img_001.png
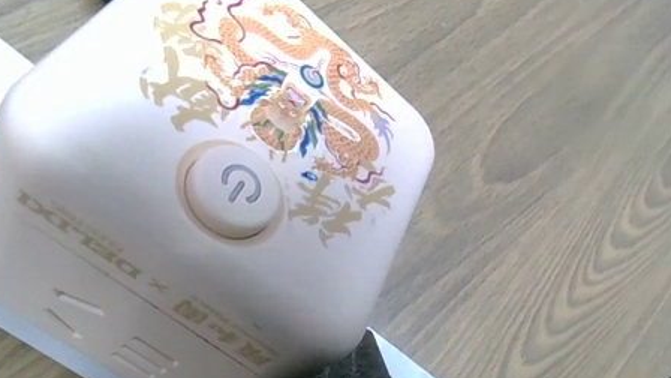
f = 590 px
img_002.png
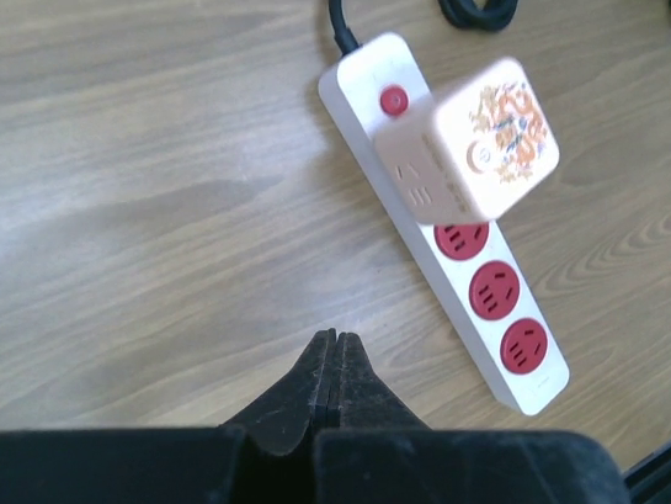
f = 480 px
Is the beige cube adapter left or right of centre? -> Right
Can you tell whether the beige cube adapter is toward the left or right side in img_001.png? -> Left
